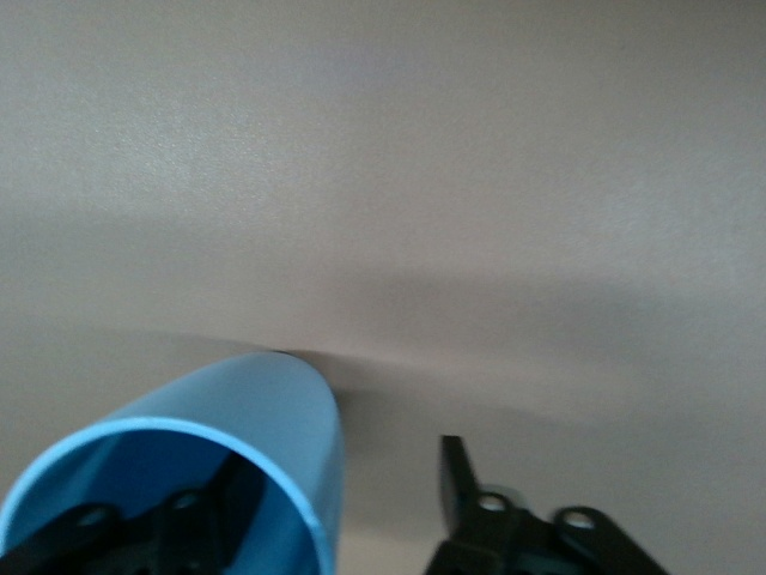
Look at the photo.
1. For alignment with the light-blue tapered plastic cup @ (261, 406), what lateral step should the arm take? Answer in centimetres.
Left by 2.3 centimetres
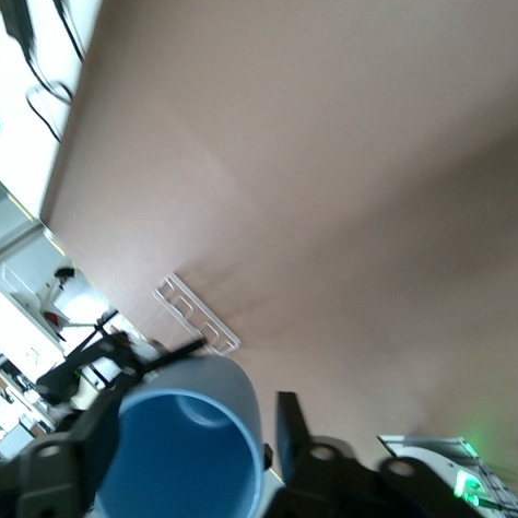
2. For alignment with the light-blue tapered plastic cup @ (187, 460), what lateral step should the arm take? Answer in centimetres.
Left by 1.7 centimetres
